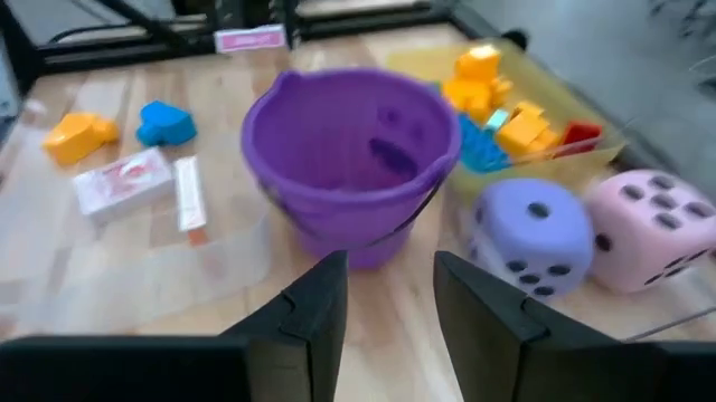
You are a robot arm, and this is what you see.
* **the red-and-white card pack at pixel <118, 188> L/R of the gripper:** left
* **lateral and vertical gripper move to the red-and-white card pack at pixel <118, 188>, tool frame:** left by 26.9 cm, down by 6.6 cm
